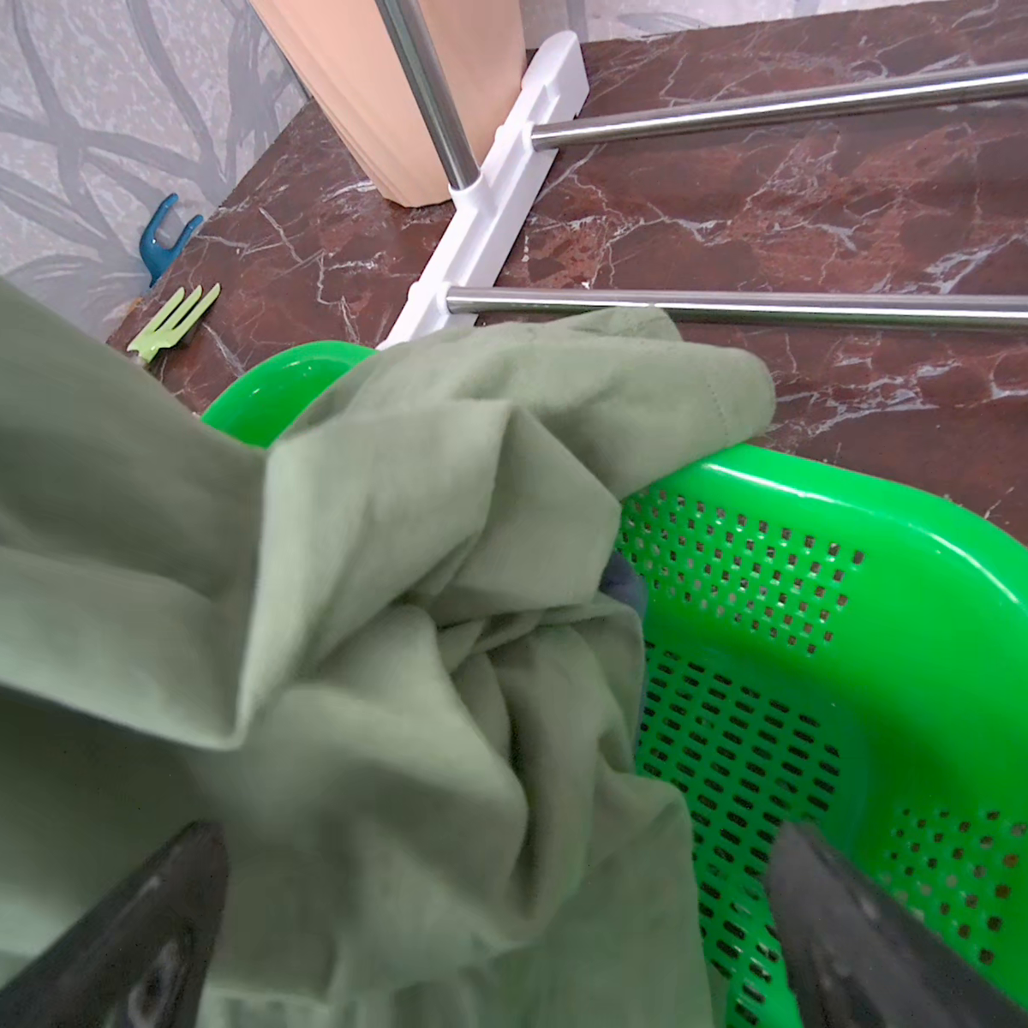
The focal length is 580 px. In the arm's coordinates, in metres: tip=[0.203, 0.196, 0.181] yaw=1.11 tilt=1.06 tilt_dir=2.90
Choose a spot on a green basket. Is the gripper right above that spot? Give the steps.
Green basket: pixel (892, 690)
Going straight down, the gripper lands at: (558, 861)
Gap right in the image ≈ 0.095 m
Gap up in the image ≈ 0.052 m
Image right, in the arm's axes = (cos(yaw), sin(yaw)) = (cos(1.11), sin(1.11)) = (0.445, 0.896)
Image up, in the arm's axes = (-sin(yaw), cos(yaw)) = (-0.896, 0.445)
Move = gap right * image right + gap up * image up = 0.095 * (0.445, 0.896) + 0.052 * (-0.896, 0.445) = (-0.004, 0.108) m
Goal = tip + move = (0.203, 0.196) + (-0.004, 0.108) = (0.199, 0.304) m
Length of the move = sqrt((-0.004)^2 + 0.108^2) = 0.108 m
Lined up (within 0.02 m)? 0.108 >= 0.02, so no
